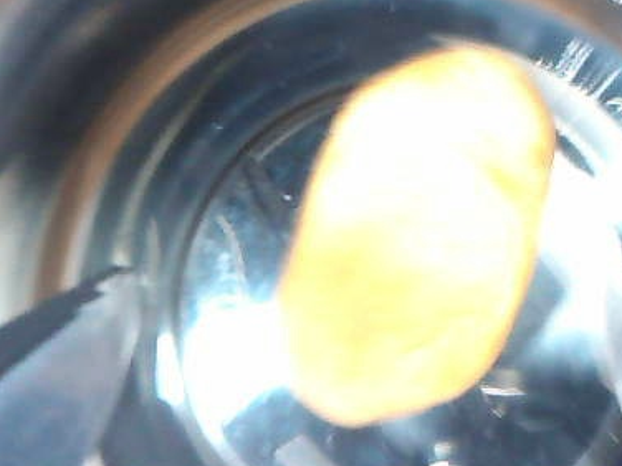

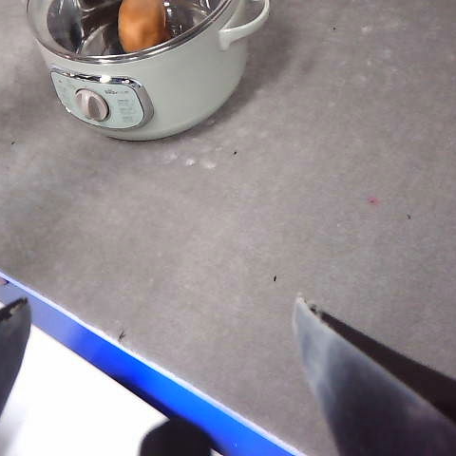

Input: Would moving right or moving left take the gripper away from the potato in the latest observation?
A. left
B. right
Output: B.
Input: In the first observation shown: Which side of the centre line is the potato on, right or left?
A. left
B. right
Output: B.
